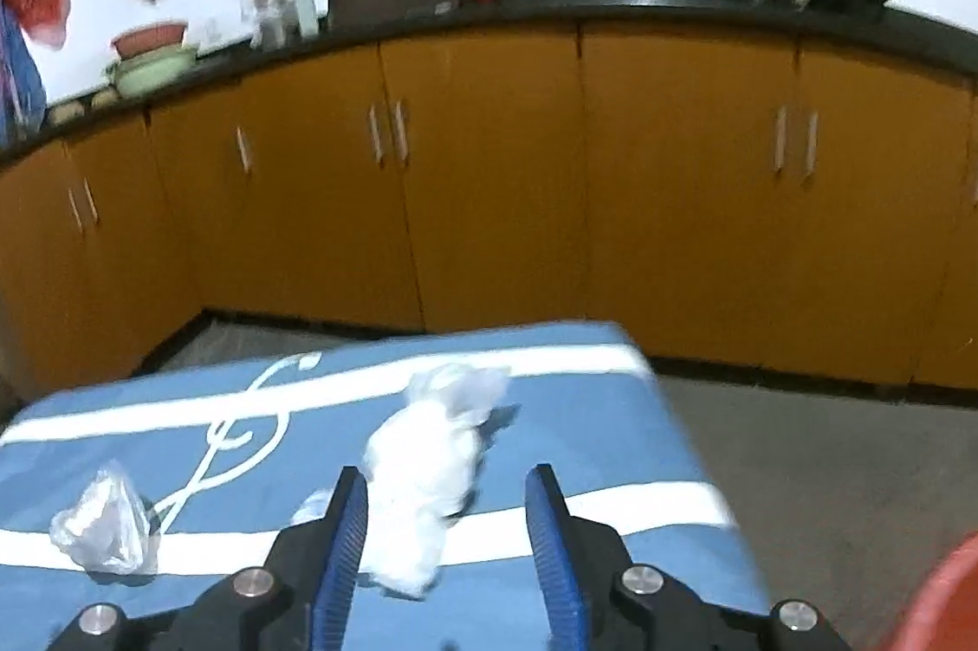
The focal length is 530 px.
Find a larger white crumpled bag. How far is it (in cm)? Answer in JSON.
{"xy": [424, 480], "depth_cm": 24.5}
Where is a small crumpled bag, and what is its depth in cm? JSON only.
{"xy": [103, 531], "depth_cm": 22.5}
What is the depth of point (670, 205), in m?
0.876
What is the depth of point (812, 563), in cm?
66.7
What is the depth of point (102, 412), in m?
0.378
